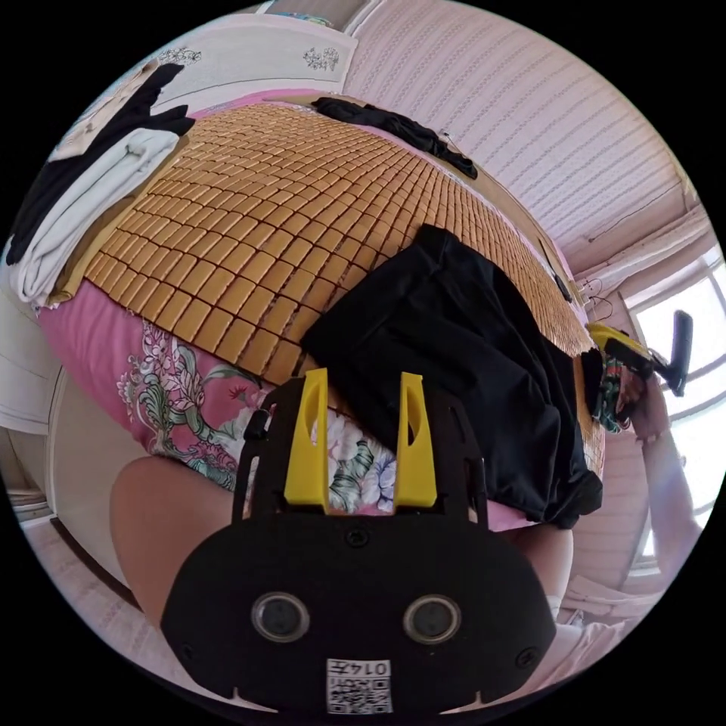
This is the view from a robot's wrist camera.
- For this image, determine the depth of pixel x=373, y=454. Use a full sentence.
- Pixel x=373, y=454 is at a depth of 0.217m.
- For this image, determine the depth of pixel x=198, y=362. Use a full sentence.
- Pixel x=198, y=362 is at a depth of 0.169m.
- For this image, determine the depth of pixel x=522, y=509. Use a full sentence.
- Pixel x=522, y=509 is at a depth of 0.271m.
